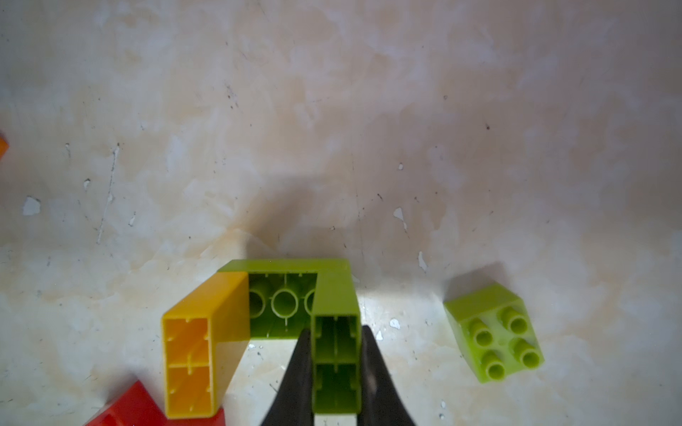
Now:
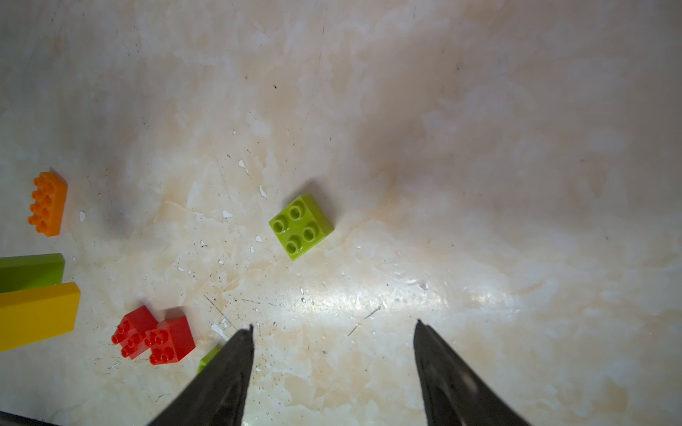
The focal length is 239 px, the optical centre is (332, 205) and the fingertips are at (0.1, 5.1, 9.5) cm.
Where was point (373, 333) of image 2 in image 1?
out of view
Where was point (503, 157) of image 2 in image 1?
out of view
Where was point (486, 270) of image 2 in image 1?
out of view
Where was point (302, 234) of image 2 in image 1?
[522, 355]
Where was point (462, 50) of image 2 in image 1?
out of view
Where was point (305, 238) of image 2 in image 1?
[523, 362]
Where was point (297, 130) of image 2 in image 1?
[503, 196]
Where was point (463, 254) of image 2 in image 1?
out of view
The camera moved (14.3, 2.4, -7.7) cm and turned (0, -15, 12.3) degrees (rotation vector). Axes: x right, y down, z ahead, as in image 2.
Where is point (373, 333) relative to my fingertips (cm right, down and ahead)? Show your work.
Same point in image 1: out of view, so can't triangulate
Depth ~ 17.6 cm
Right of the camera ~ 3.0 cm
Down from the camera ~ 8.8 cm
Offset = (right, down, depth) - fingertips = (3.0, 8.8, 17.6) - (0.1, 5.1, 9.5) = (2.9, 3.7, 8.1) cm
Between the fingers? no
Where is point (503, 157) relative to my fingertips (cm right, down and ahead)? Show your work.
Same point in image 1: out of view, so can't triangulate
Depth ~ 13.9 cm
Right of the camera ~ 10.0 cm
Down from the camera ~ -2.6 cm
Offset = (right, down, depth) - fingertips = (10.0, -2.6, 13.9) - (0.1, 5.1, 9.5) = (9.9, -7.7, 4.4) cm
Between the fingers? no
